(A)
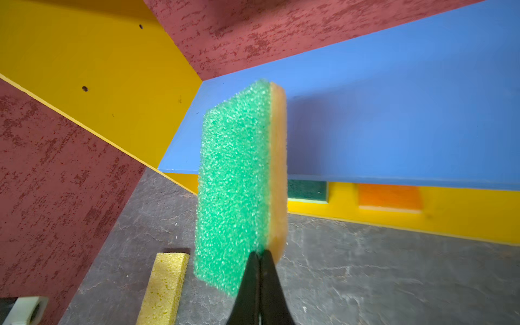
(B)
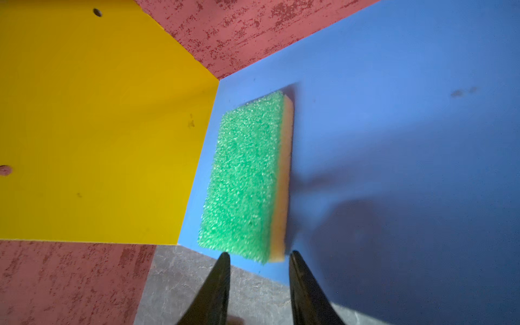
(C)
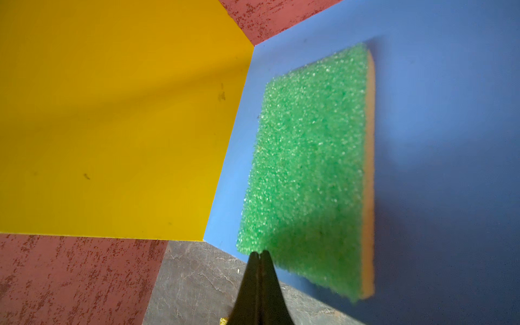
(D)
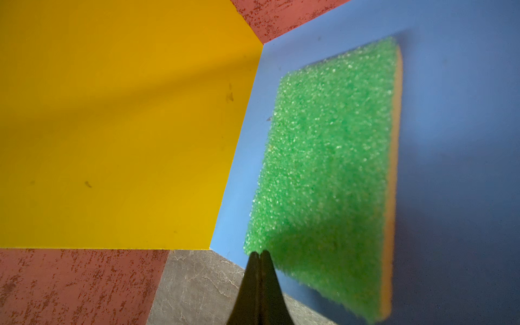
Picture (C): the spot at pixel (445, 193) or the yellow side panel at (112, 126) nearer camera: The spot at pixel (445, 193)
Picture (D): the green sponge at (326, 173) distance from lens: 9.2cm
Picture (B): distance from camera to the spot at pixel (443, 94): 9.9cm
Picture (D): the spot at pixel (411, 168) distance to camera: 8.6cm
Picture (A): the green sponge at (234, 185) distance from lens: 11.7cm
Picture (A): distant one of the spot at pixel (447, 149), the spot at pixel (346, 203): The spot at pixel (346, 203)
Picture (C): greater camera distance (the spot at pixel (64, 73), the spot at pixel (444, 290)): The spot at pixel (64, 73)
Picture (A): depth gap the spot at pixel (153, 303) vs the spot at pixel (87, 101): 10.1cm
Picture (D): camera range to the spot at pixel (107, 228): 10.2cm
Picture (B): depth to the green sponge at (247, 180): 13.7cm
